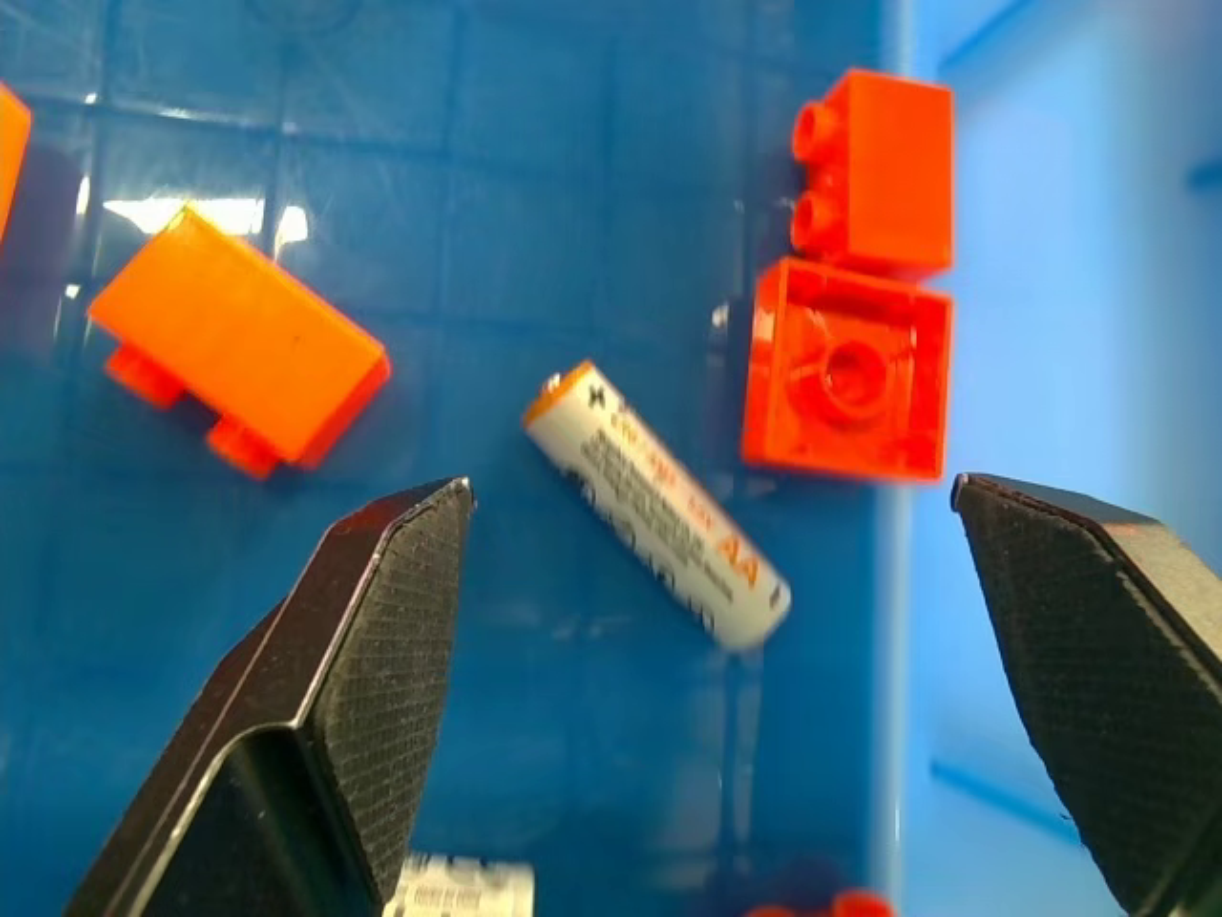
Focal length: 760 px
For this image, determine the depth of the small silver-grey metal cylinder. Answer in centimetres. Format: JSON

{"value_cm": 11.6}

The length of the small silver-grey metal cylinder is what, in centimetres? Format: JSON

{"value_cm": 5.4}

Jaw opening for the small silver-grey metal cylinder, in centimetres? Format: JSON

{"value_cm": 1.5}

